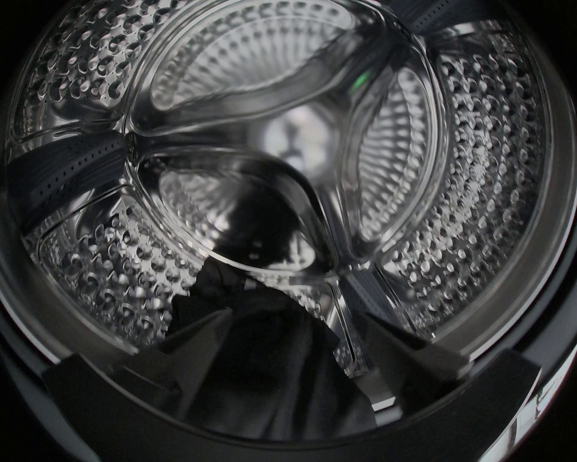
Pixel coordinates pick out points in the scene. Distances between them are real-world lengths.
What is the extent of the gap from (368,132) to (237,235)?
0.816 ft

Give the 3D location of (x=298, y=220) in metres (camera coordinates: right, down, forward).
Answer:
(0.015, -0.015, 0.230)

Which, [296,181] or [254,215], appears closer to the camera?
[296,181]

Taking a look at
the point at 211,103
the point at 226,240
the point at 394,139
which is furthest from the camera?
the point at 226,240

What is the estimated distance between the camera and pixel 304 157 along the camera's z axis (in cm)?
17.0

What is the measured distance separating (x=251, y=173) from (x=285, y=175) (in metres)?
0.042

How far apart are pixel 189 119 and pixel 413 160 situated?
342mm

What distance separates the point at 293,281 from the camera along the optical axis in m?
0.302

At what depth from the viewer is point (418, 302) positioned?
180mm

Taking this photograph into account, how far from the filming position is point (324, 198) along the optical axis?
0.198 m

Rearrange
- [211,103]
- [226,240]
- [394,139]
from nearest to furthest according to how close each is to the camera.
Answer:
[211,103] < [394,139] < [226,240]

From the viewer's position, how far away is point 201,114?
142 mm

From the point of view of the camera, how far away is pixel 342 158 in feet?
0.565

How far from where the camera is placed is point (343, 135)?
15.6 centimetres

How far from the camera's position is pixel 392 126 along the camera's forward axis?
0.564 ft

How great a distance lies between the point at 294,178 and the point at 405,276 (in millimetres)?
239

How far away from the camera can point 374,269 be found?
0.274m

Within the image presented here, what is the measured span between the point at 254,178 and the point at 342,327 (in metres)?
0.263

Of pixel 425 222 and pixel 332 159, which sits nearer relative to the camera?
pixel 332 159

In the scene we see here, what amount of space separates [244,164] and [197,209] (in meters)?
0.116

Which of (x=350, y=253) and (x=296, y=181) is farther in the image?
(x=350, y=253)

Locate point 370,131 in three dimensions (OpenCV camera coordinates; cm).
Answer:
(10.4, -12.5, 16.3)

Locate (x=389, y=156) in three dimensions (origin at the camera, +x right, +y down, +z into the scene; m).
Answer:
(0.155, -0.114, 0.199)
